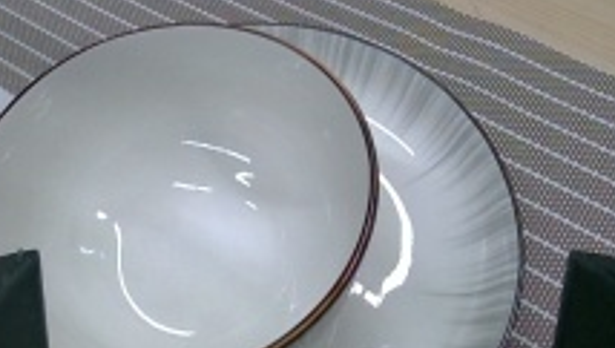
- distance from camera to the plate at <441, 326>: 20.6 centimeters
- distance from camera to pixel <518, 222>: 20.6 centimeters
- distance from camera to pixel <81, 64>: 19.4 centimeters
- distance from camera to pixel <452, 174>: 23.3 centimeters
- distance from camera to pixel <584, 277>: 9.0 centimeters
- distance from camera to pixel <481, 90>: 27.9 centimeters
